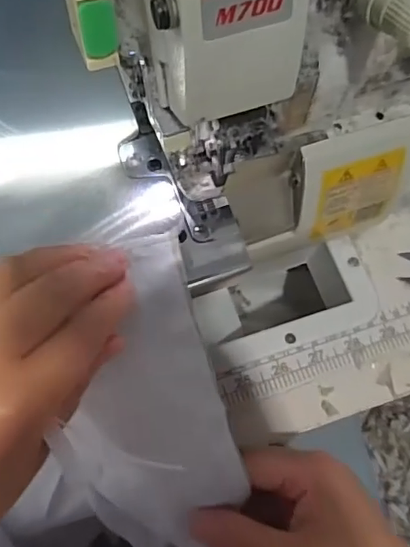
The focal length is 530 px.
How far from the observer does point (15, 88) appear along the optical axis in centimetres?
28.5

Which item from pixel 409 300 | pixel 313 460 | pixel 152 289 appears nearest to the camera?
pixel 152 289

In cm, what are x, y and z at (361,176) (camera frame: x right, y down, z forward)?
(8.6, -5.6, 29.8)

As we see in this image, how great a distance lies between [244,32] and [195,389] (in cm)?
16.4

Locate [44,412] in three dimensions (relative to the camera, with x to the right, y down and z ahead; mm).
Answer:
(-57, 48, 188)

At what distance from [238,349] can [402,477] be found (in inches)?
29.91

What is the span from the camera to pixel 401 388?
0.353m

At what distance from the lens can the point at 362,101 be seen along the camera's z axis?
0.277m

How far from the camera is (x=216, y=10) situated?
6.62 inches

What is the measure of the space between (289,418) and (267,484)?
0.193 feet

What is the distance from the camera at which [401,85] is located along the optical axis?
27.6cm

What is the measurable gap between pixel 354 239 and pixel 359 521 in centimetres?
18.2

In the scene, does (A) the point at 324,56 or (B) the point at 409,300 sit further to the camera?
(B) the point at 409,300

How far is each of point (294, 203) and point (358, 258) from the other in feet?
0.317

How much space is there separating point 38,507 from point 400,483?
82.0cm

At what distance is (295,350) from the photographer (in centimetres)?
35.5

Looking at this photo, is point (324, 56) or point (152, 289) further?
point (152, 289)

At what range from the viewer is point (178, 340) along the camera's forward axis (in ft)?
0.839

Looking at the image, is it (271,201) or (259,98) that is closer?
(259,98)

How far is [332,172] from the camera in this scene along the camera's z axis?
0.290 meters

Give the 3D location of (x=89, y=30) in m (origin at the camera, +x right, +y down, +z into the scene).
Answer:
(-0.044, -0.092, 0.191)

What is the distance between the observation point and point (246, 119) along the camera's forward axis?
9.68 inches

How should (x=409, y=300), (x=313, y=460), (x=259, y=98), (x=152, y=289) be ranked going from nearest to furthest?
1. (x=259, y=98)
2. (x=152, y=289)
3. (x=313, y=460)
4. (x=409, y=300)
